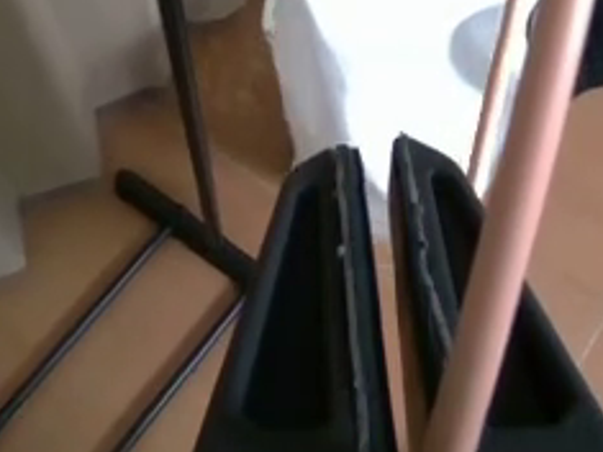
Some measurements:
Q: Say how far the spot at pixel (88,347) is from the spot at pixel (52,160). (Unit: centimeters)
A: approx 28.6 centimeters
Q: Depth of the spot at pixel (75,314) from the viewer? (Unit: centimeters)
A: The depth is 127.6 centimeters.
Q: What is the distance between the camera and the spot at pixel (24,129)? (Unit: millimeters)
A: About 1169 millimeters from the camera.
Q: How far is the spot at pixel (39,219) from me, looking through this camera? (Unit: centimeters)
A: Estimated at 134.5 centimeters.
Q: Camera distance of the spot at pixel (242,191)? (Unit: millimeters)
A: Depth: 1363 millimeters.
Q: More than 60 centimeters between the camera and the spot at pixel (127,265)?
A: yes
